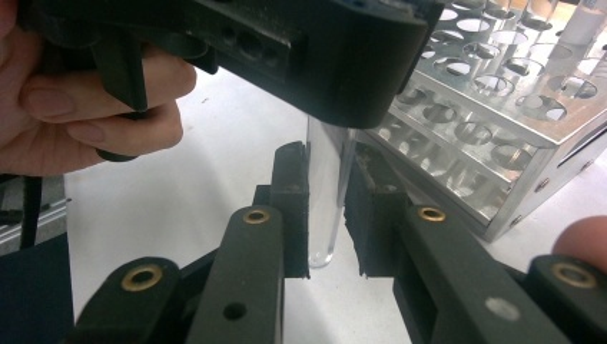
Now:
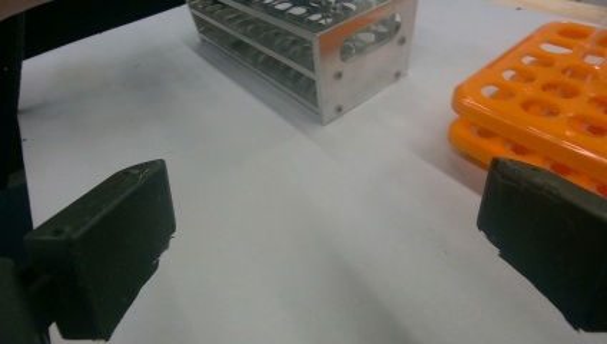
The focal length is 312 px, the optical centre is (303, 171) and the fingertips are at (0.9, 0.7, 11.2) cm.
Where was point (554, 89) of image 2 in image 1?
out of view
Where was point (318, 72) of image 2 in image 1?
[525, 187]
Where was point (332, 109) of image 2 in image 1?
[509, 223]
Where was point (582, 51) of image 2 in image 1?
out of view
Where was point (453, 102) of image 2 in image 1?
out of view
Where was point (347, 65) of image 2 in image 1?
[557, 171]
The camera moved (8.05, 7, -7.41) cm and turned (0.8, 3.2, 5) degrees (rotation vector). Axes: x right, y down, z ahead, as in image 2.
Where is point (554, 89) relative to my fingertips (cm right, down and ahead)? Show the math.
In image 1: out of view, so can't triangulate
Estimated depth ≈ 17.6 cm
Right of the camera ≈ 14.4 cm
Down from the camera ≈ -4.7 cm
Offset = (right, down, depth) − fingertips = (14.4, -4.7, 17.6) − (0.9, 0.7, 11.2) = (13.5, -5.4, 6.4) cm
Between the fingers? no
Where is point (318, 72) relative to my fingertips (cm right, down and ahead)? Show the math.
In image 1: (525, 187)
Lens distortion: small
With the camera's turn undone = (525, 187) rotated by (-0.8, -3.2, -5) degrees = (501, 173)
Shift in x = 501 − 318 = 183 px
Pixels from centre = 501 − 303 = 198 px
Depth = (focal length × move right − pixels from centre × move ahead) / shift = (312 × 8.05 − 198 × (-7.41)) / 183 = (2511.6 − (-1467.18)) / 183 = 3978.78 / 183 = 21.7 cm
Right of the camera = (x − centre x) × depth / focal length = (318 − 303) × 21.7 / 312 = 1.0 cm
Down from the camera = (y − centre y) × depth / focal length = (72 − 171) × 21.7 / 312 = -6.9 cm
Offset = (right, down, depth) − fingertips = (1.0, -6.9, 21.7) − (0.9, 0.7, 11.2) = (0.1, -7.6, 10.5) cm
Between the fingers? no
